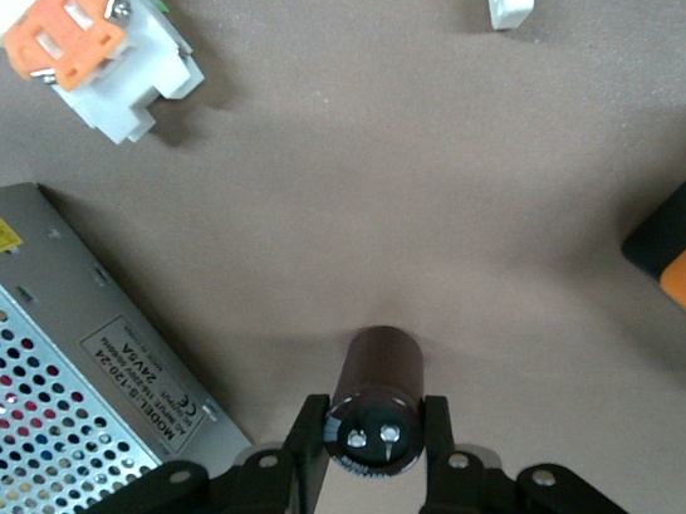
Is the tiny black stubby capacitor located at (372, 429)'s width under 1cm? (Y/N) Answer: N.
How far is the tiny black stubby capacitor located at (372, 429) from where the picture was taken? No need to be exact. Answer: Approx. 14cm.
